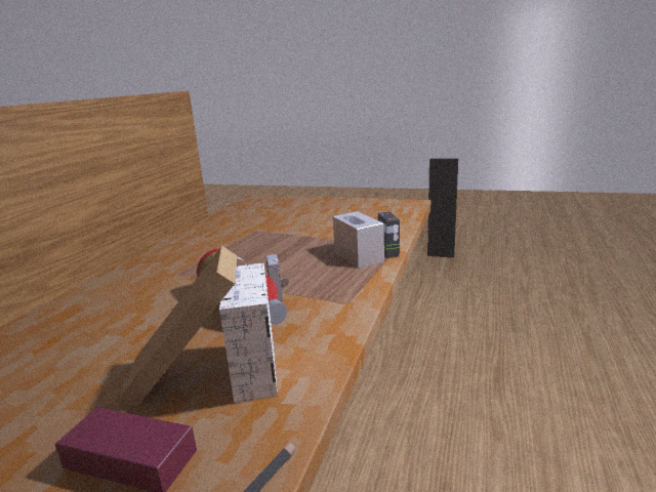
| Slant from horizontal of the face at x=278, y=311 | 90° |
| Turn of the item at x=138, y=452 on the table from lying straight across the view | 18° |
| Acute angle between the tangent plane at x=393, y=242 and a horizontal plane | 90° |
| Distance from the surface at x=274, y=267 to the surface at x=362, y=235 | 0.183 m |
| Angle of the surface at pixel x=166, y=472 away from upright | 0° |
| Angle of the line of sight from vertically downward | 70° |
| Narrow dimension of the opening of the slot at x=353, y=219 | 0.024 m |
